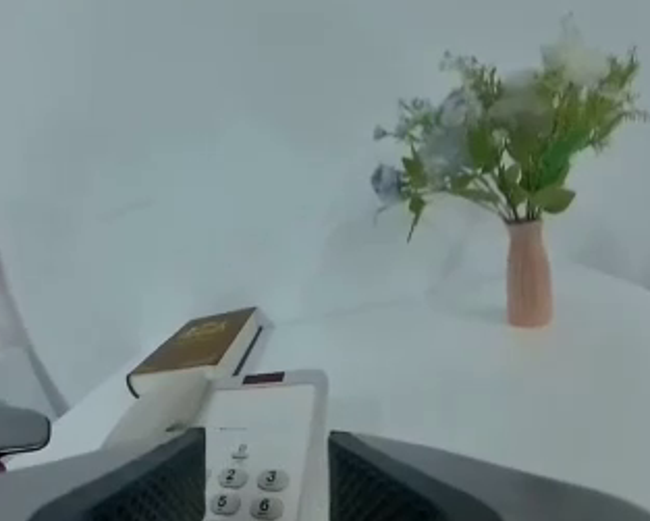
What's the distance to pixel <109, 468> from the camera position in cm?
That's 6.3 centimeters.
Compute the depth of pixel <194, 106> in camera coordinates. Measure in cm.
The depth is 51.1 centimeters.
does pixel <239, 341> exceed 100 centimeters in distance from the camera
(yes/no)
no
